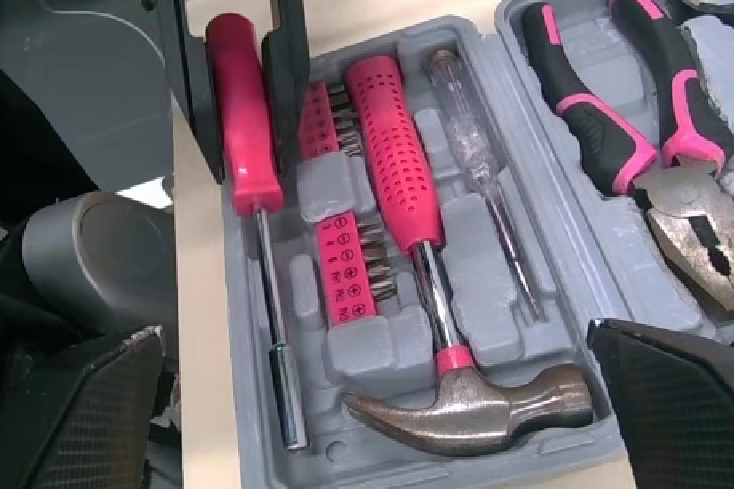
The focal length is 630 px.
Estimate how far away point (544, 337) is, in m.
0.20
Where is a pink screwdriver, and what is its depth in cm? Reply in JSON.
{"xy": [258, 194], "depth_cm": 22.4}
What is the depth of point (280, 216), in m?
0.25
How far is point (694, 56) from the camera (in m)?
0.23
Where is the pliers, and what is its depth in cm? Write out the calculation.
Position in the image: (694, 221)
Edges: (593, 183), (718, 118)
Size in the image = sqrt((718 - 593)**2 + (183 - 118)**2) = 141 px
True size ~ 4.7 cm
Distance from the camera = focal length * true size / size in the image = 630 * 4.7 / 141 = 21.0 cm
